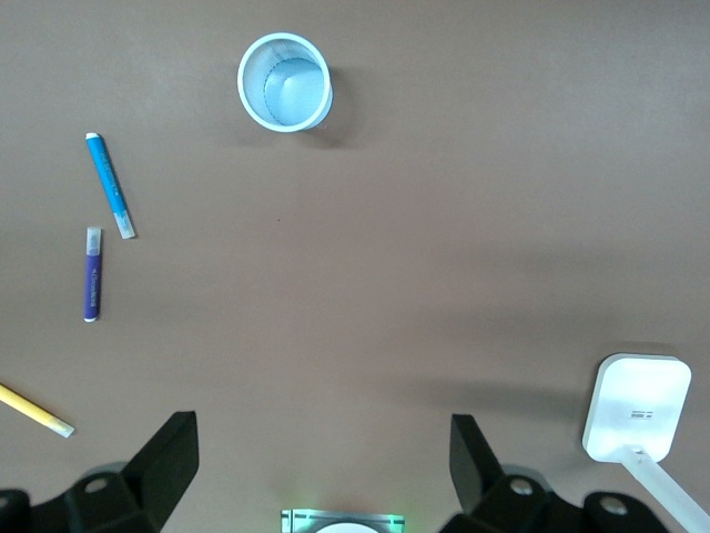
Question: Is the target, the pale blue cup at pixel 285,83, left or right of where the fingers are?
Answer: left

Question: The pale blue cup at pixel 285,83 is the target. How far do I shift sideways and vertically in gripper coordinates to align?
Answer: left 7 cm; up 23 cm

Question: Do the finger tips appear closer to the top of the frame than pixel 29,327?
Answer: no

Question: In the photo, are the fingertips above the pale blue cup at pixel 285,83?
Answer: no

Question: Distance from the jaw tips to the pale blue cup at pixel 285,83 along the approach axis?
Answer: 36 cm

